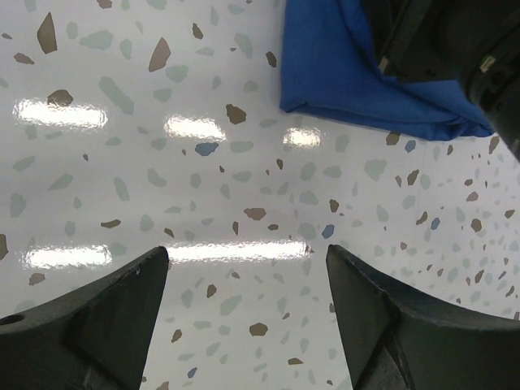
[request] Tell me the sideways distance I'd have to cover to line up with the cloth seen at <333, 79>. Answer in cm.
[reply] right by 7 cm
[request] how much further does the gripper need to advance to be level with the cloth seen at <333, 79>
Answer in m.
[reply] 0.16 m
